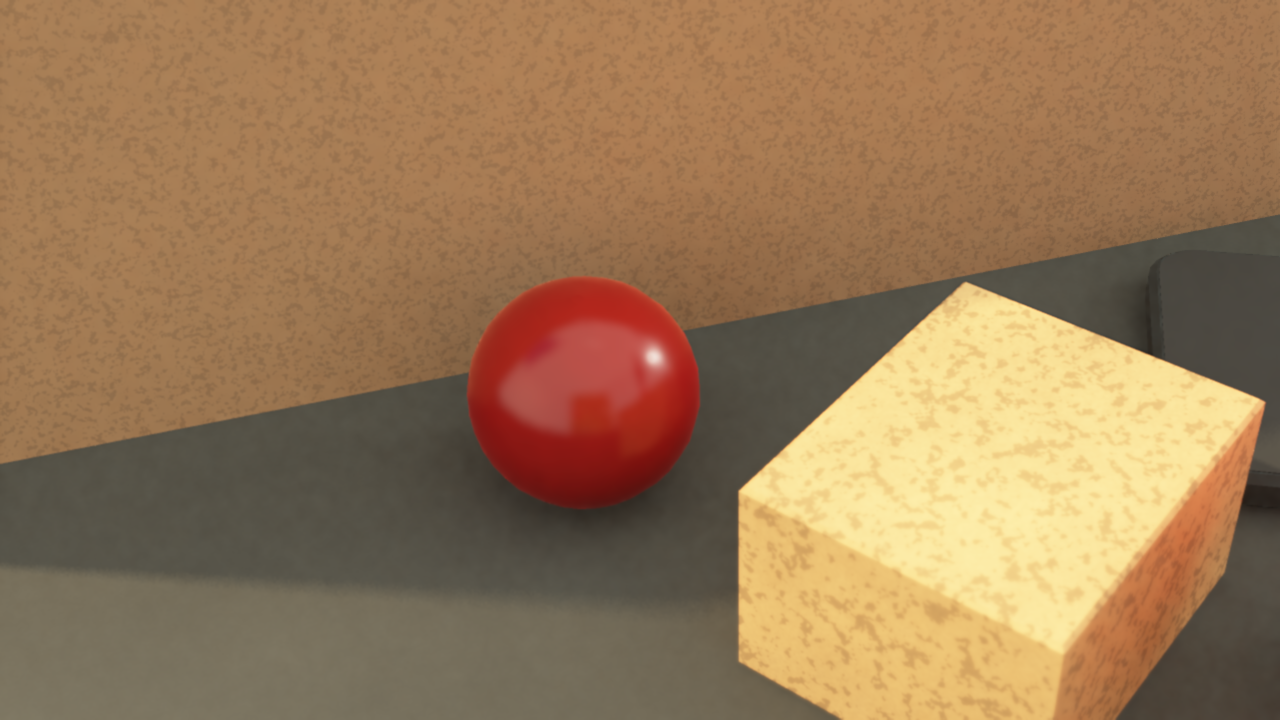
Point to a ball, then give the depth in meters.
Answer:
(583,392), 0.307 meters

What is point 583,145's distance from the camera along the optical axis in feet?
1.124

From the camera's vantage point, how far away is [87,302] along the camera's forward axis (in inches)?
13.17

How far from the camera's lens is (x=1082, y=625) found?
254 mm

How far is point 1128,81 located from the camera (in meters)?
0.369

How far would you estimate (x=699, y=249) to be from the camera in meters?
0.365

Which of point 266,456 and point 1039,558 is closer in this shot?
point 1039,558

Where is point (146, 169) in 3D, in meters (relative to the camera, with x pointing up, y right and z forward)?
(0.034, -0.089, 0.321)

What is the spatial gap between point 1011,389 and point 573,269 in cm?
10.2

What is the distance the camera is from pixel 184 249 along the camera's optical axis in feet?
1.093

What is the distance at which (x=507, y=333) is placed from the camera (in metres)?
0.316

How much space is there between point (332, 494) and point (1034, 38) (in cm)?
16.5

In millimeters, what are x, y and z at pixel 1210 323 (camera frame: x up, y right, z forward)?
(7, 115, 360)

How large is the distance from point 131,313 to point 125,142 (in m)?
0.037

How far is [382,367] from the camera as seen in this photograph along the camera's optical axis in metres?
0.362

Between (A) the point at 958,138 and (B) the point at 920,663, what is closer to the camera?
(B) the point at 920,663

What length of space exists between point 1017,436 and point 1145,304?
0.342ft

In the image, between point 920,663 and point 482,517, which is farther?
point 482,517
